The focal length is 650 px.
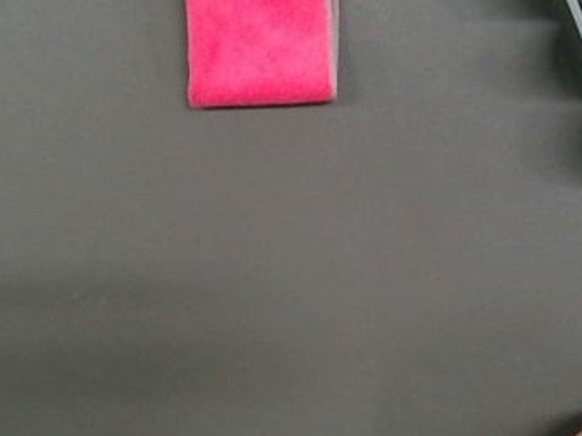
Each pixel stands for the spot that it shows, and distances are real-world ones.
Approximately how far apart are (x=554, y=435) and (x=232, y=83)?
0.434m

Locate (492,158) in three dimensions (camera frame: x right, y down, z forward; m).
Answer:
(0.171, -0.050, 0.553)

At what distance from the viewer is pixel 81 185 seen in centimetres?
56.4

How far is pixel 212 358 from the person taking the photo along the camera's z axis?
1.941 ft

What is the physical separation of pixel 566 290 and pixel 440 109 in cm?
19.8

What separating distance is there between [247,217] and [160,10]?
0.185 metres

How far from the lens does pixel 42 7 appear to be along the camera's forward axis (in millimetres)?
537

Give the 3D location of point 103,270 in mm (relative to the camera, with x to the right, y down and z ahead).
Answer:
(-168, 48, 578)

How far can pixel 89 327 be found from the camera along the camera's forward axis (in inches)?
23.17

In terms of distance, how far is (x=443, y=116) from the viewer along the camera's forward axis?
21.56 inches

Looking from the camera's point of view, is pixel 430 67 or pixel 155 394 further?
pixel 155 394

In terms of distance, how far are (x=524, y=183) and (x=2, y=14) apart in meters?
0.460

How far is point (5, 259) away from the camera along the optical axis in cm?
57.8

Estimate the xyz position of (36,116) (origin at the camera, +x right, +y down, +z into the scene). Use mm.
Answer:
(-217, -86, 554)

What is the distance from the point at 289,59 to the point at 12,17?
0.233 m

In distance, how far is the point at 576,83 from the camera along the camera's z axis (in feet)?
1.774

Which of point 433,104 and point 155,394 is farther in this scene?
point 155,394

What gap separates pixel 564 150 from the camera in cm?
55.1

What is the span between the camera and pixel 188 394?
599 millimetres
